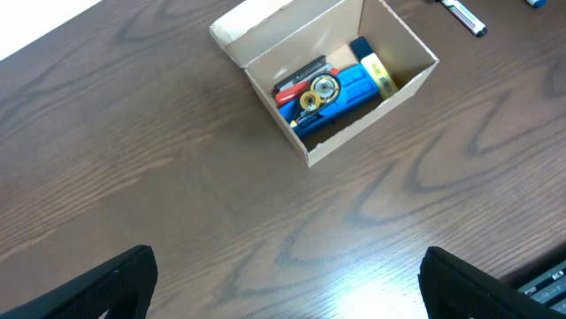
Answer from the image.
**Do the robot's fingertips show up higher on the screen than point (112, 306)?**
Yes.

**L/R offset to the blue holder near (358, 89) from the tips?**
Right 10.5 centimeters.

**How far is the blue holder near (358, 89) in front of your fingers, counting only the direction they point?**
34.4 centimeters.

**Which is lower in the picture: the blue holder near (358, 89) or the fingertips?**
The fingertips.

